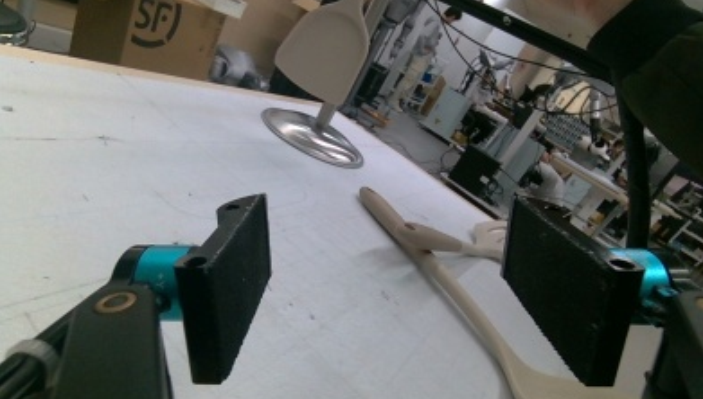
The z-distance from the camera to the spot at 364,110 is 3707 mm.
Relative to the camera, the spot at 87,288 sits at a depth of 173 mm.
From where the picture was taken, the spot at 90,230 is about 202 mm away.
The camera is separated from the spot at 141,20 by 1541 mm.
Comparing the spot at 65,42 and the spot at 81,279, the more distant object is the spot at 65,42.
